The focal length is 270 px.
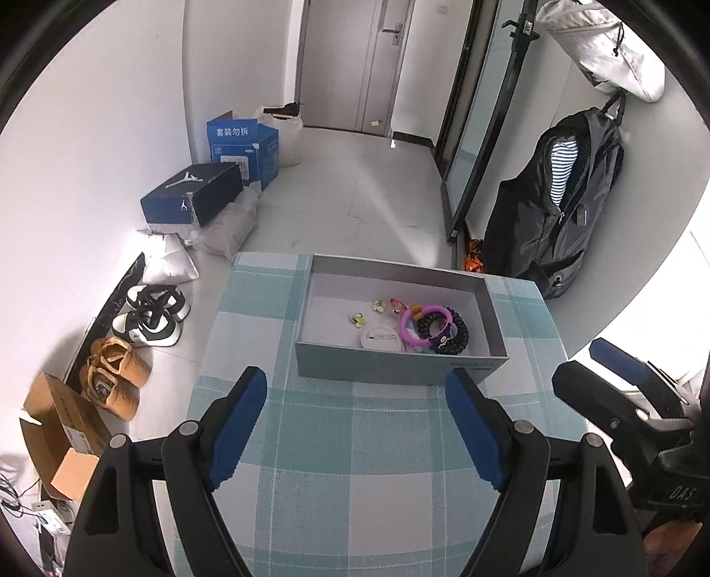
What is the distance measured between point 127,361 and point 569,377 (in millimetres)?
807

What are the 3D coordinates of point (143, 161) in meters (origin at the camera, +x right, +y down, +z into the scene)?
(-0.746, -0.500, 0.655)

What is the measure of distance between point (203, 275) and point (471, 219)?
104.5cm

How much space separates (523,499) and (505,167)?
100.3 cm

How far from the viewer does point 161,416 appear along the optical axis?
21.10 inches

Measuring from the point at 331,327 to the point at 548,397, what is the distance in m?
0.27

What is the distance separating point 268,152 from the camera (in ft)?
3.74

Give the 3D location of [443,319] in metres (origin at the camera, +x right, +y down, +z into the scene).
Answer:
(0.099, 0.019, 0.294)

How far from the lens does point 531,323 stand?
0.32 metres

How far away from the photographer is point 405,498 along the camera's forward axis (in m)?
0.18

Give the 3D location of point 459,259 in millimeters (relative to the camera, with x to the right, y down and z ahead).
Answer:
(397, -164, 974)

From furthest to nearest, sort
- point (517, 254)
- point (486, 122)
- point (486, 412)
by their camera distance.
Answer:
point (486, 122) → point (517, 254) → point (486, 412)

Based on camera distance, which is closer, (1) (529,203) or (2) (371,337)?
(2) (371,337)

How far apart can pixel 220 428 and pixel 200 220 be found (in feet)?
2.92

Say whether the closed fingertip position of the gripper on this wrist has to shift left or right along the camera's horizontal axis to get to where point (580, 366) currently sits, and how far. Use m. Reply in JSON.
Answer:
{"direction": "right", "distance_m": 0.096}

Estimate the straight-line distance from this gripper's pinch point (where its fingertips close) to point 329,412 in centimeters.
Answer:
11.4

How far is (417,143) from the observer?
205.7 centimetres

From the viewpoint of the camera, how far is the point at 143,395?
1.812 ft

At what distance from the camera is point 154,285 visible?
69.5 centimetres

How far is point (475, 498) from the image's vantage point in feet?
0.60

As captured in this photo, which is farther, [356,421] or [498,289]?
[498,289]

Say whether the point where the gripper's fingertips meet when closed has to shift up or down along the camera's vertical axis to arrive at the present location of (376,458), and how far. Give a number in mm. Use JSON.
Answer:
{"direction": "down", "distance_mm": 96}

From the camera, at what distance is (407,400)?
0.24 meters

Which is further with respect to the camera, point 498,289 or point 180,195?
point 180,195

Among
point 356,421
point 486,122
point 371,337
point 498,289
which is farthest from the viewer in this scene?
point 486,122

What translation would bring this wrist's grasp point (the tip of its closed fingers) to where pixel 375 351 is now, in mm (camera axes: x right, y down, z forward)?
(16, 1, 67)

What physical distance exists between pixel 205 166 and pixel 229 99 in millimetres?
546
